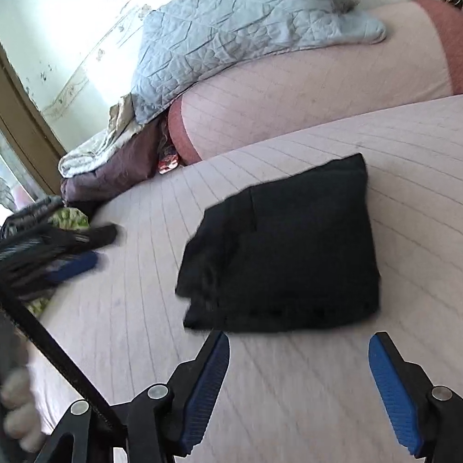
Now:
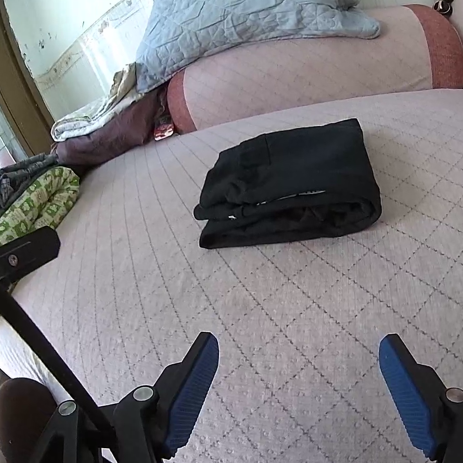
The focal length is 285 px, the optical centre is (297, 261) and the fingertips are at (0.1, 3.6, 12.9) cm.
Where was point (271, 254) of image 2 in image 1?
[255, 351]
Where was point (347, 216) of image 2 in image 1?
[338, 311]
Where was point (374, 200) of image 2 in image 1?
[370, 290]
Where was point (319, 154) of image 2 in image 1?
[310, 216]
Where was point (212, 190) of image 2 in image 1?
[190, 269]
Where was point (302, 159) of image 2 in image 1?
[288, 227]
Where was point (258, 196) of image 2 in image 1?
[235, 283]
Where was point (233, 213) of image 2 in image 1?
[209, 304]
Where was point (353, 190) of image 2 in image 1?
[345, 273]
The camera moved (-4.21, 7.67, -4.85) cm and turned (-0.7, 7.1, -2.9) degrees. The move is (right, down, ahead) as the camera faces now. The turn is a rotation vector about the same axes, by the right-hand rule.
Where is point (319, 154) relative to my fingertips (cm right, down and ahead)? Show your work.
Match in image 1: (310, 216)
Lens distortion: too large to triangulate
Estimated depth ≈ 28.4 cm
Right of the camera ≈ 2.3 cm
Down from the camera ≈ -11.4 cm
Offset = (right, down, depth) - fingertips = (2.3, -11.4, 28.4) - (0.1, 3.6, 12.9) = (2.2, -15.0, 15.5) cm
Would closing now pinch that exact spot? no
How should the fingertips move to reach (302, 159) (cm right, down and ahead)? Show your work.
Match in image 1: (288, 227)
Lens distortion: too large to triangulate
Estimated depth ≈ 28.9 cm
Right of the camera ≈ 0.5 cm
Down from the camera ≈ -10.9 cm
Offset = (right, down, depth) - fingertips = (0.5, -10.9, 28.9) - (0.1, 3.6, 12.9) = (0.4, -14.5, 16.0) cm
Would closing now pinch that exact spot? no
